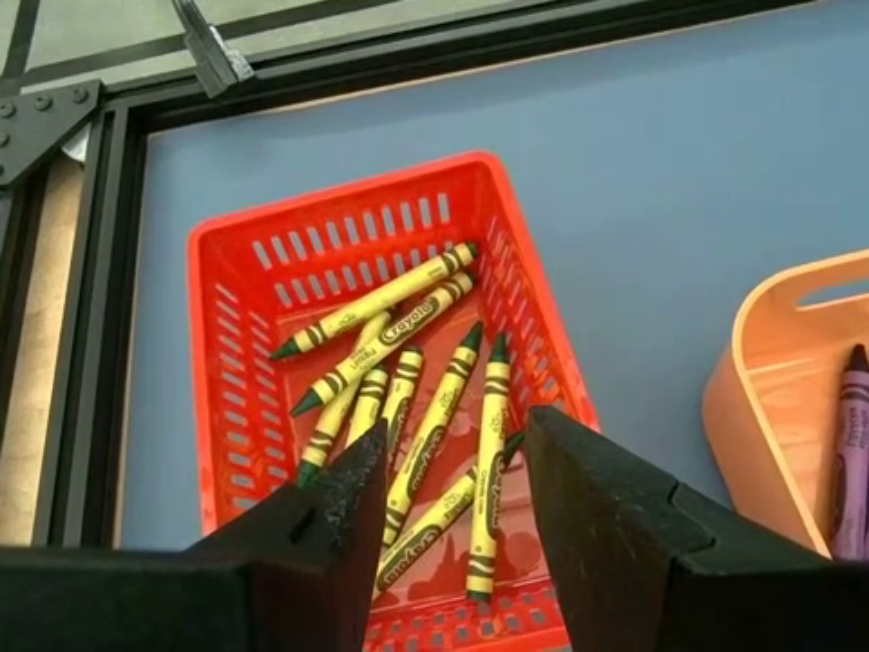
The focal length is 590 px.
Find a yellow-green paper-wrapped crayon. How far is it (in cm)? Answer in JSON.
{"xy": [486, 504], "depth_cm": 20.1}
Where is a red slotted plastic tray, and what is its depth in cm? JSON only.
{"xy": [288, 256], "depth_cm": 22.8}
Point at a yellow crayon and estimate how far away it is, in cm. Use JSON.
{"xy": [330, 424], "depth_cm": 22.2}
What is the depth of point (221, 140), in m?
0.305
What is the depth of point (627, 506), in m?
0.067
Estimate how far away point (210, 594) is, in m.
0.035
